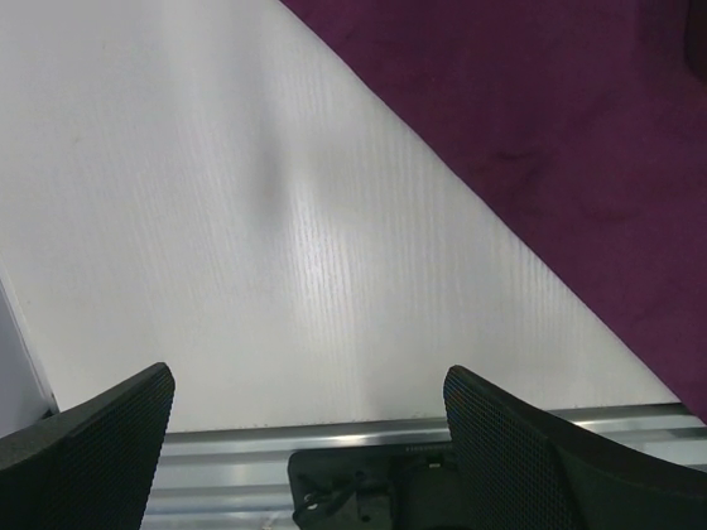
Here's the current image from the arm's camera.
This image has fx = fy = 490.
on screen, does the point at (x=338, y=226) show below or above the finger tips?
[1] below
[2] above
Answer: [2] above
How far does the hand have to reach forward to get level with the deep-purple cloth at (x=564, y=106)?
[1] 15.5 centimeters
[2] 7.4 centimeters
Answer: [1] 15.5 centimeters
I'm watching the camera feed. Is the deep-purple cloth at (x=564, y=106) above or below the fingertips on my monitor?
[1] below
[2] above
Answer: [2] above
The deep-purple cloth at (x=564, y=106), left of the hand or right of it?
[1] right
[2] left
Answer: [1] right
